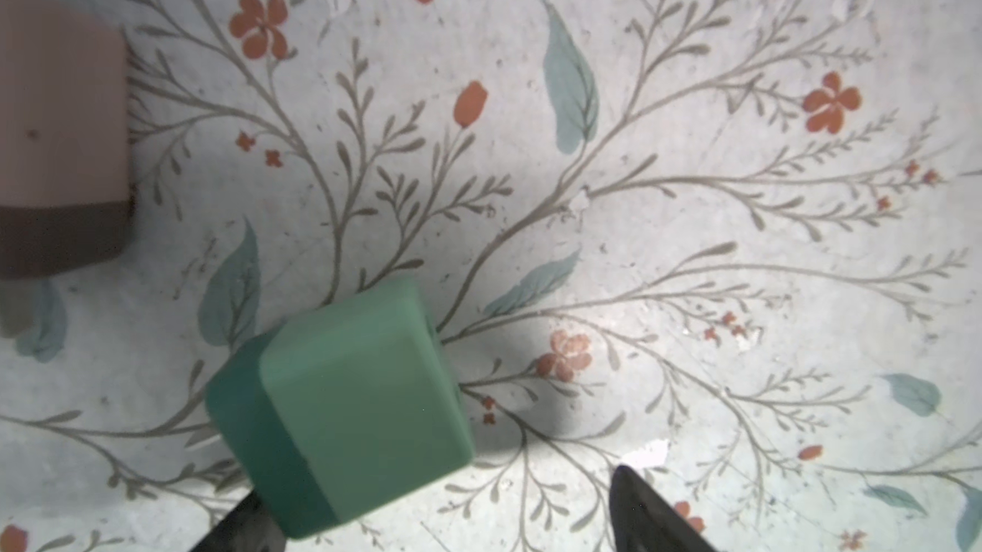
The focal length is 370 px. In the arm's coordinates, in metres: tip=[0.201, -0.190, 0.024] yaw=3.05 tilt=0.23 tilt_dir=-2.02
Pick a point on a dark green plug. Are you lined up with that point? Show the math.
Dark green plug: at (344, 409)
Spot straight below the gripper: (442, 447)
Gap right in the picture ≈ -0.021 m
Gap up in the picture ≈ 0.030 m
Picture right, in the arm's axes = (cos(yaw), sin(yaw)) = (cos(3.05), sin(3.05)) = (-0.996, 0.091)
Picture up, in the arm's axes = (-sin(yaw), cos(yaw)) = (-0.091, -0.996)
Move = gap right · picture right + gap up · picture up = -0.021 · (-0.996, 0.091) + 0.030 · (-0.091, -0.996) = (0.018, -0.032) m
Target = tip + move = (0.201, -0.190) + (0.018, -0.032) = (0.219, -0.222) m
Length of the move = √(0.018² + (-0.032)²) = 0.037 m
Lined up (within 0.02 m)? 0.037 ≥ 0.02, so no
